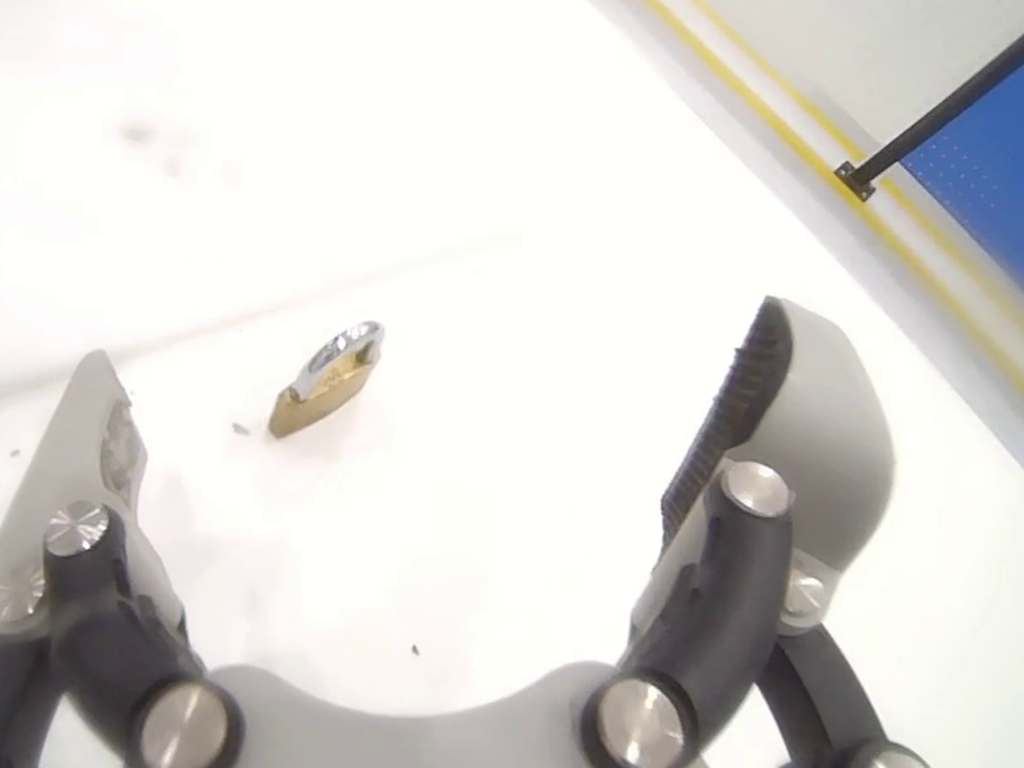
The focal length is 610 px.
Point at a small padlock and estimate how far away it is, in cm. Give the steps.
Pixel: (345, 363)
Edge pixels: (274, 434), (382, 326)
Apparent span = √((382 - 274)² + (434 - 326)²) = 153 px
Physical span ≈ 6.0 cm
Distance from the camera = focal length × physical span / apparent span = 610 × 6.0 / 153 = 23.9 cm
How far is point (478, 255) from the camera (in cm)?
32.9
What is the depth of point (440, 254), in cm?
32.0
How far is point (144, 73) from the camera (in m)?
0.308
